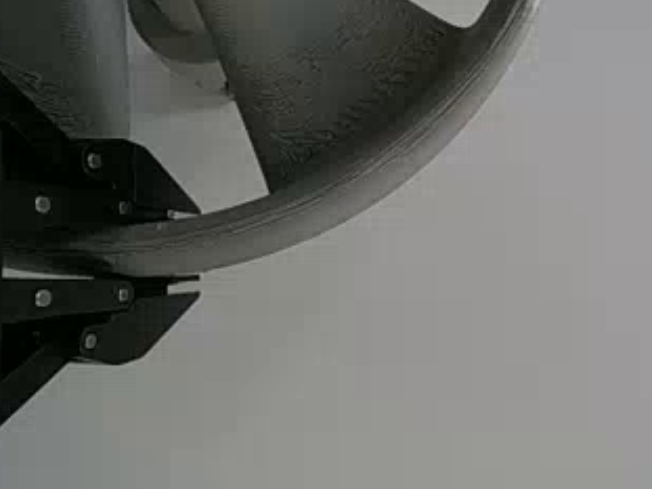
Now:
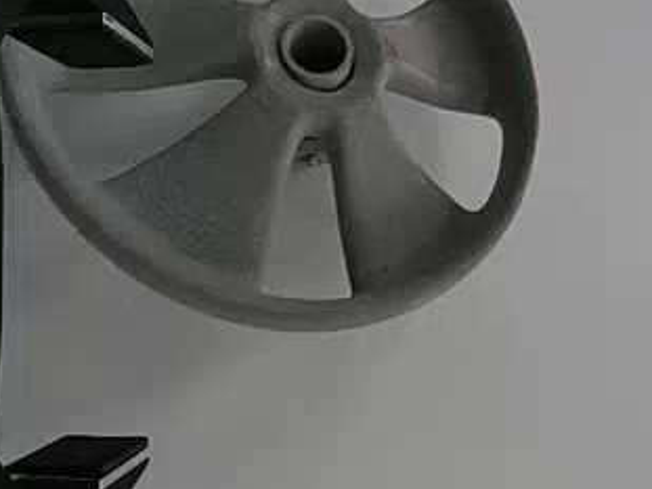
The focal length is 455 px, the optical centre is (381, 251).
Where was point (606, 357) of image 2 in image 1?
[585, 338]
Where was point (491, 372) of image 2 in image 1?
[435, 346]
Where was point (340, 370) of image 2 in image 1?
[256, 333]
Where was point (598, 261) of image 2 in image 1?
[588, 220]
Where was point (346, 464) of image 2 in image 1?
[257, 435]
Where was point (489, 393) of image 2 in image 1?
[430, 370]
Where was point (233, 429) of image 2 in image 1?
[136, 388]
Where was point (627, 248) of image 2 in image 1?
[630, 205]
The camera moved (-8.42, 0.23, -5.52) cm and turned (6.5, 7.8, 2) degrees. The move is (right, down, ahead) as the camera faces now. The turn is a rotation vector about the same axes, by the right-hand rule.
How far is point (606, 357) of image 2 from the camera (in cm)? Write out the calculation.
Match in image 1: (585, 338)
Lens distortion: small
With the camera's turn undone = (585, 338) rotated by (-6.5, -7.8, -2) degrees = (522, 381)
Parallax in x = 522 - 606 = -84 px
Pixels from centre = 522 - 381 = 141 px
Depth = (focal length * move right - pixels from centre * move ahead) / parallax = (455 * (-8.42) - 141 * (-5.52)) / (-84) = (-3831.1 - (-778.32)) / (-84) = -3052.78 / (-84) = 36.3 cm
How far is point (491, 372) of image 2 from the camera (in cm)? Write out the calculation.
Match in image 1: (435, 346)
Lens distortion: small
With the camera's turn undone = (435, 346) rotated by (-6.5, -7.8, -2) degrees = (378, 400)
Parallax in x = 378 - 491 = -113 px
Pixels from centre = 378 - 381 = -3 px
Depth = (focal length * move right - pixels from centre * move ahead) / parallax = (455 * (-8.42) - (-3) * (-5.52)) / (-113) = (-3831.1 - 16.56) / (-113) = -3847.66 / (-113) = 34.1 cm
